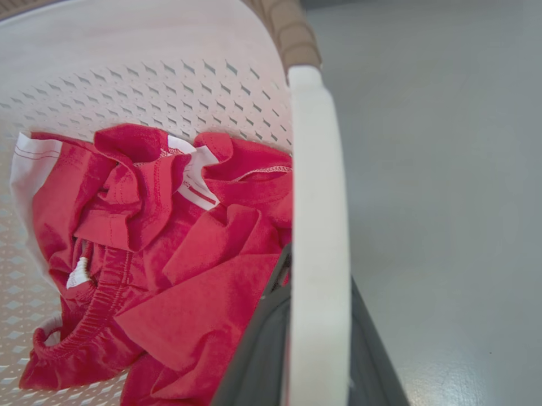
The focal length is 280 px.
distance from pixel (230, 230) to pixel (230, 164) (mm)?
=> 53 mm.
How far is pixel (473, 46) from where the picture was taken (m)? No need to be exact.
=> 0.19 m.
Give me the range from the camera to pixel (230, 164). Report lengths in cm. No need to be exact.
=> 21 cm.
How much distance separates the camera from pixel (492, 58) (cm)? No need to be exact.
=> 18 cm.
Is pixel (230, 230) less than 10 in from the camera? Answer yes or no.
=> Yes.
